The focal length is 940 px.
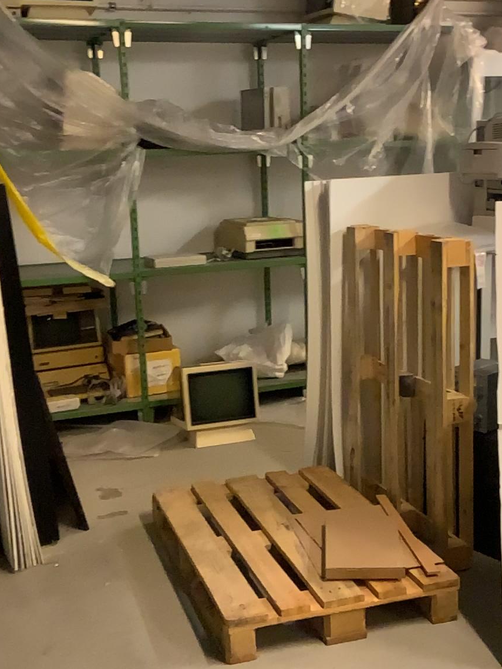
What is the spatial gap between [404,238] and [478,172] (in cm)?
54

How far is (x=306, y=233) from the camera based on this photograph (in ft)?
13.2

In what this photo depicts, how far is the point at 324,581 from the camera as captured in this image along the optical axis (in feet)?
9.95

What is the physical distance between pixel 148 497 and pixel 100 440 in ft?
3.03

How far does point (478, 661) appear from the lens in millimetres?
2770

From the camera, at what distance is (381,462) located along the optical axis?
12.9ft

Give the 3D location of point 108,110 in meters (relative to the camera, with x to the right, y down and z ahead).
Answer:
(-0.75, -1.18, 4.98)

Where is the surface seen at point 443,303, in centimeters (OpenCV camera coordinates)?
(73, -11, 355)

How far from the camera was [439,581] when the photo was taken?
3.05 metres

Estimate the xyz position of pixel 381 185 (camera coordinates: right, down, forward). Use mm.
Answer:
(557, -634, 3982)

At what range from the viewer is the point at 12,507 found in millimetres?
3526

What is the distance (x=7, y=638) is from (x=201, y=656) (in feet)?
2.16

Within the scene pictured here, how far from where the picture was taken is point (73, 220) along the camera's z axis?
500cm

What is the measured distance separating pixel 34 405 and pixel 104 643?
98 cm

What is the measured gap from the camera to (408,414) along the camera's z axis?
12.2 ft

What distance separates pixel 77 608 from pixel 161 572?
36 cm

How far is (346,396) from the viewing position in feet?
13.6
